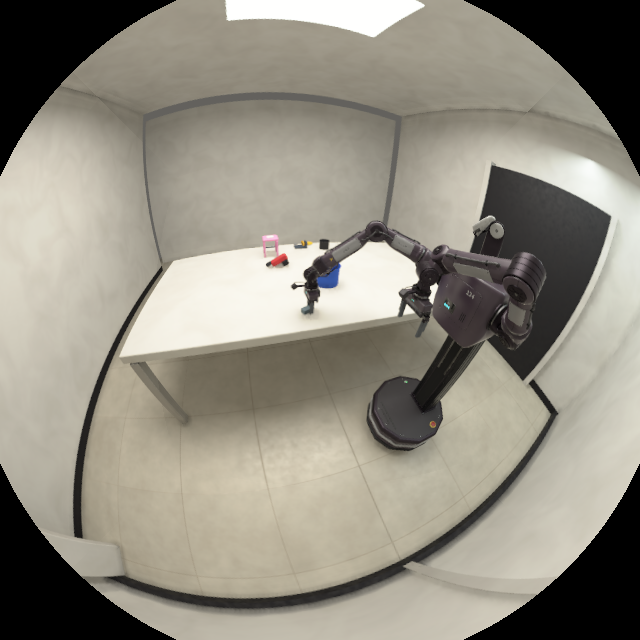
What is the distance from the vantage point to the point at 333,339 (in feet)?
6.750

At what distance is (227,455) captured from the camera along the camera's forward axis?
1110 mm

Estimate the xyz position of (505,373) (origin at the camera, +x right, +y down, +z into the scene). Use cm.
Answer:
(213.9, 61.7, 171.8)

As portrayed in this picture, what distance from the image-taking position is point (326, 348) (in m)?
1.958

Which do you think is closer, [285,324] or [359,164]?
[285,324]

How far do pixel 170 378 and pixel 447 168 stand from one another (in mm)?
4327

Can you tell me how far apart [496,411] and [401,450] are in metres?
1.160

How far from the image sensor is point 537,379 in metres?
1.451

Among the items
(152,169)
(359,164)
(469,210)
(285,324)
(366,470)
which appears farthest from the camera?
(359,164)

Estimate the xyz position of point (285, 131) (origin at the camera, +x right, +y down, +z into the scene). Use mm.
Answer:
(-613, -3352, 2666)

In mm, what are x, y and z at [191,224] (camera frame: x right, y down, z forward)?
(-2447, -1819, 3223)

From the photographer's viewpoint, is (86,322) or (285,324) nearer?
(285,324)

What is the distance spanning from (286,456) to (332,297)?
1.063 m

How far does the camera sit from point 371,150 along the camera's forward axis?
3244mm

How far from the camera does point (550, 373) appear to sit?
1.279 meters

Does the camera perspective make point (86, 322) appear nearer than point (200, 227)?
Yes

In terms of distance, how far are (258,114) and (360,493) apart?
499.7 cm

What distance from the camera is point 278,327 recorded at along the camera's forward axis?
100.7 cm

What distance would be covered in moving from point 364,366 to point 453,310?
121.3cm

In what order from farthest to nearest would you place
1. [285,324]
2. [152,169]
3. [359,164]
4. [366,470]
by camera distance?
[359,164] > [152,169] > [366,470] > [285,324]

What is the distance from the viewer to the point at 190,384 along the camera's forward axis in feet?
4.930

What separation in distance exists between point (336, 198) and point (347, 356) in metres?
3.379

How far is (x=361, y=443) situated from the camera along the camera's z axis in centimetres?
126.1
